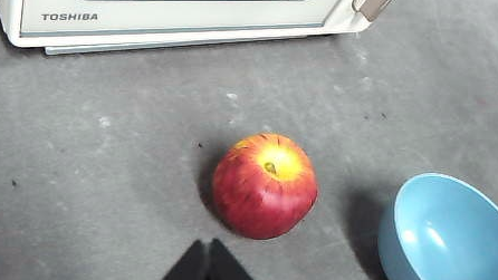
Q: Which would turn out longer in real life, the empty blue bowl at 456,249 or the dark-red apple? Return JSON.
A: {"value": "empty blue bowl"}
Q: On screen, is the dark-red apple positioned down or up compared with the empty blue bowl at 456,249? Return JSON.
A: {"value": "up"}
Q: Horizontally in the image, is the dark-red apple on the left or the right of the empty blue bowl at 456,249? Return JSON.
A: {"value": "left"}
